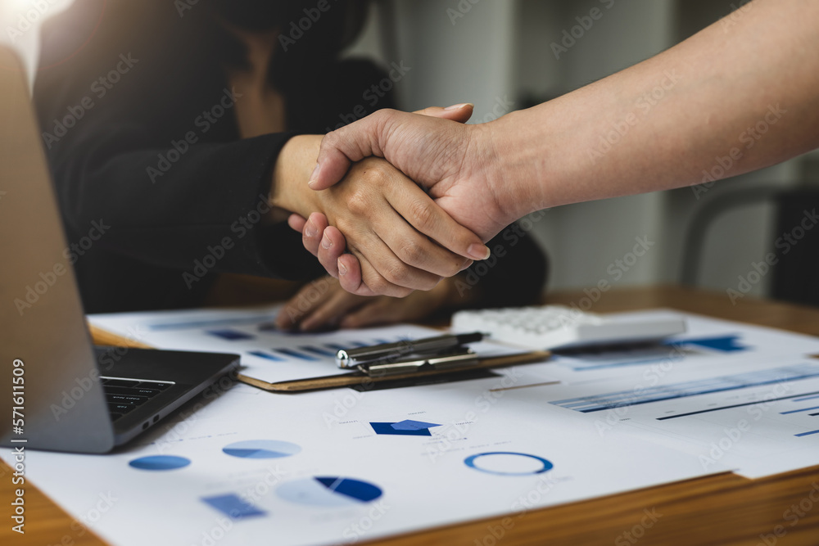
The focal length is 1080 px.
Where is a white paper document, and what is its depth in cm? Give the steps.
Pixel: (251, 340)
Edges: (88, 320), (437, 335)
Size in pixels = sqrt((437 - 88)**2 + (335 - 320)**2) = 349 px
True size ~ 32.5 cm
Depth = focal length * true size / size in pixels = 1080 * 32.5 / 349 = 100.6 cm
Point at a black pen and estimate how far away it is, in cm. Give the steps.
Pixel: (403, 348)
Edges: (336, 359), (483, 335)
Size in pixels = sqrt((483 - 336)**2 + (359 - 335)**2) = 149 px
True size ~ 12.0 cm
Depth = focal length * true size / size in pixels = 1080 * 12.0 / 149 = 87.0 cm
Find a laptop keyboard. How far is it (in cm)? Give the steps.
Pixel: (129, 394)
Edges: (106, 399), (173, 384)
Size in pixels = sqrt((173 - 106)**2 + (399 - 384)**2) = 69 px
True size ~ 4.7 cm
Depth = focal length * true size / size in pixels = 1080 * 4.7 / 69 = 73.6 cm
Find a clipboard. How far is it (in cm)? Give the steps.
Pixel: (347, 376)
Edges: (95, 340), (544, 360)
Size in pixels = sqrt((544 - 95)**2 + (360 - 340)**2) = 449 px
True size ~ 34.9 cm
Depth = focal length * true size / size in pixels = 1080 * 34.9 / 449 = 83.9 cm
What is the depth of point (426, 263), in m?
0.925
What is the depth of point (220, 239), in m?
0.988
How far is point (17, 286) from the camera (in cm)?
63.3
